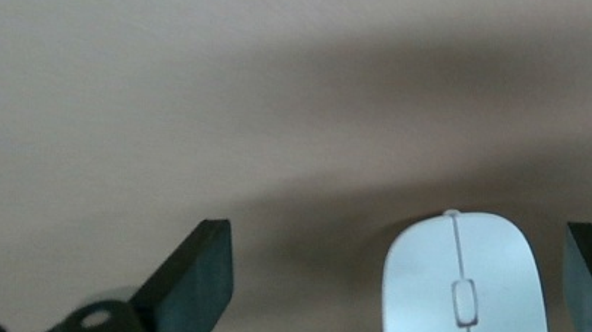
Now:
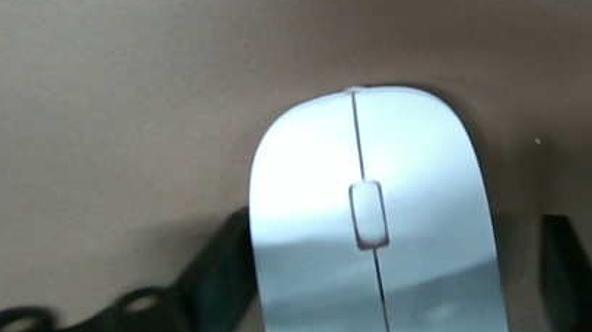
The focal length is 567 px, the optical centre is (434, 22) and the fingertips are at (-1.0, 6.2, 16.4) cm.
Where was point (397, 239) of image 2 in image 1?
[483, 321]
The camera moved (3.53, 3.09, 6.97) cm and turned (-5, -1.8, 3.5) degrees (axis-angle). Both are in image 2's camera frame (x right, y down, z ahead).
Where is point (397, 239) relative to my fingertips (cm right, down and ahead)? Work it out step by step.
In image 1: (483, 321)
Lens distortion: small
With the camera's turn undone = (483, 321) rotated by (5, 1.8, -3.5) degrees = (515, 257)
Parallax in x = 515 - 397 = 118 px
Pixels from centre = 515 - 434 = 81 px
Depth = (focal length · move right - pixels from centre · move ahead) / parallax = (567 · 3.53 - 81 · 6.97) / 118 = (2001.51 - 564.57) / 118 = 1436.94 / 118 = 12.2 cm
Right of the camera = (x - centre x) · depth / focal length = (397 - 434) · 12.2 / 567 = -0.8 cm
Down from the camera = (y - centre y) · depth / focal length = (239 - 22) · 12.2 / 567 = 4.7 cm
From the fingertips = (right, down, depth) - fingertips = (-0.8, 4.7, 12.2) - (-1.0, 6.2, 16.4) = (0.2, -1.5, -4.2) cm
Would the fingertips close on that exact spot? no
